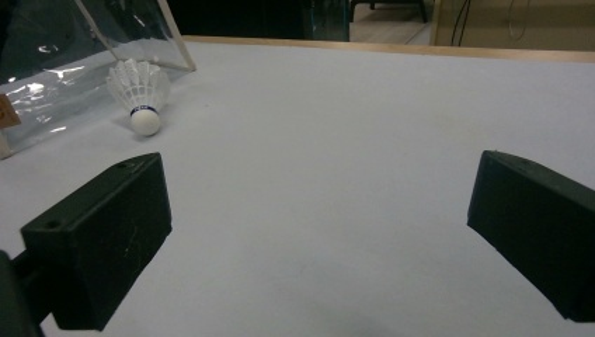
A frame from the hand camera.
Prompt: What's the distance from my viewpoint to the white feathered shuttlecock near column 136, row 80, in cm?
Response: Approx. 31.0 cm

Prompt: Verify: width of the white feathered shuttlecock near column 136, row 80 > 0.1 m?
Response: Nope

